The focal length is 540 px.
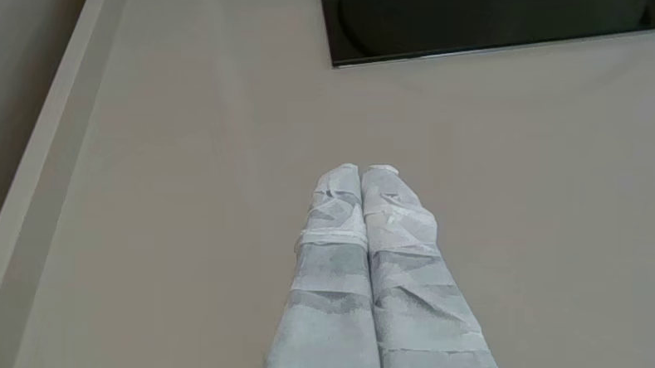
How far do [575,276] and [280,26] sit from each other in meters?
0.296

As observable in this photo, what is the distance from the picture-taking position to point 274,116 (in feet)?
1.226

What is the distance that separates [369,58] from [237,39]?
0.370 ft

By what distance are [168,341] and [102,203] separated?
11.2cm

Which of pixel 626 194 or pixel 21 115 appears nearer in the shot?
pixel 626 194

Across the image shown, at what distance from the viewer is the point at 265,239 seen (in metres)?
0.305

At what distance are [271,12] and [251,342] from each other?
0.298 m

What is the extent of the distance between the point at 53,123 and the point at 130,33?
0.135 meters

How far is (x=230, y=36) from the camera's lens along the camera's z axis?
44.4 cm

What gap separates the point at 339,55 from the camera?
40.8cm

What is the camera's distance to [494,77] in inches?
15.10

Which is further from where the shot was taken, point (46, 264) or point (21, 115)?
point (21, 115)

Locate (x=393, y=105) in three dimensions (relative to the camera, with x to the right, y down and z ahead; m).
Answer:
(0.044, -0.053, 0.372)

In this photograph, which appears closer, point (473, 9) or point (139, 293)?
point (139, 293)

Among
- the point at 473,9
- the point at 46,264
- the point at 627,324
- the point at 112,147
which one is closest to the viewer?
the point at 627,324

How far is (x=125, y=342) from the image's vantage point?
0.271 metres

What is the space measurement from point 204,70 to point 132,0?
142 mm

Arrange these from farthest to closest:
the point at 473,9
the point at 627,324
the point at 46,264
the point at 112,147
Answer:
the point at 473,9 → the point at 112,147 → the point at 46,264 → the point at 627,324

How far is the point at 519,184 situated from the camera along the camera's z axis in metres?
0.318

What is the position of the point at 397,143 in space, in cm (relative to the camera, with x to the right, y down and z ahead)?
(4.4, -2.5, 34.7)

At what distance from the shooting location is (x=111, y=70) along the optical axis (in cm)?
42.7

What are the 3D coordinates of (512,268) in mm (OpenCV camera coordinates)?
(96, 44, 281)

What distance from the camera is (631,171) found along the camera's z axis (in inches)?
12.52
